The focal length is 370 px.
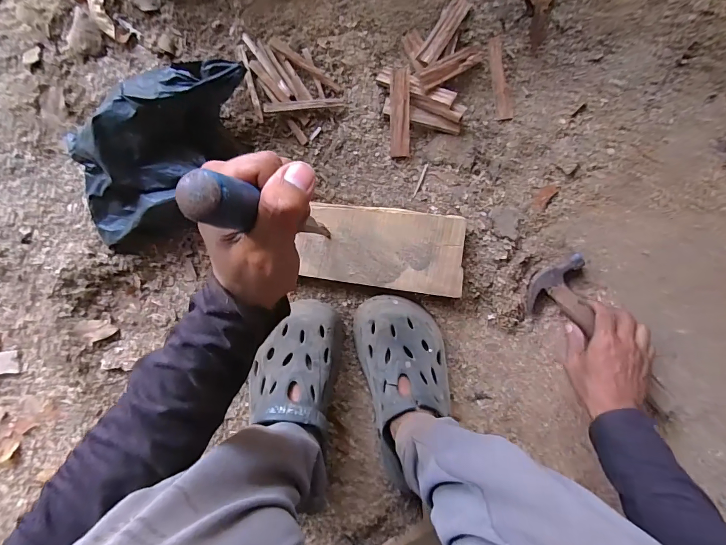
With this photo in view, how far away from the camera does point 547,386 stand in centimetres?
56.6

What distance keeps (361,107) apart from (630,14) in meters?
0.427

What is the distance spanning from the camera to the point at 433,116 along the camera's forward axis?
0.519m

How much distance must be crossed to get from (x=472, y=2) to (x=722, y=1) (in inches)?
14.63

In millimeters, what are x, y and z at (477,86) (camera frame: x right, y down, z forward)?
(169, -274, 547)

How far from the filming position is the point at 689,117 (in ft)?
1.813

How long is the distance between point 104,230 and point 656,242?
79.5cm

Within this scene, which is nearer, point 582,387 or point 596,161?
point 582,387

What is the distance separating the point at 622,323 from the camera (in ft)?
1.604

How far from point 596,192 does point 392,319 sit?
359mm

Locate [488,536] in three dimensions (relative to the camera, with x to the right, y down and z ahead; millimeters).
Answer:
(75, 159, 224)

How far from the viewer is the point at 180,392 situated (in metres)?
0.249

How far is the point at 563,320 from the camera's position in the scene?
55.7cm

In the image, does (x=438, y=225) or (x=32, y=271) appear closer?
(x=438, y=225)

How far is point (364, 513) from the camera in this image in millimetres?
561

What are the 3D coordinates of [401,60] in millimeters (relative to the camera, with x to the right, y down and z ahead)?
(56, -307, 537)

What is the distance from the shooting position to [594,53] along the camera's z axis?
0.560m

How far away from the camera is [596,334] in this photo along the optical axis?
1.617 feet

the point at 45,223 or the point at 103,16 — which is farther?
the point at 45,223

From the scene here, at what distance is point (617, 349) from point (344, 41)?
556mm

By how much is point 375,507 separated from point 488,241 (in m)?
0.436
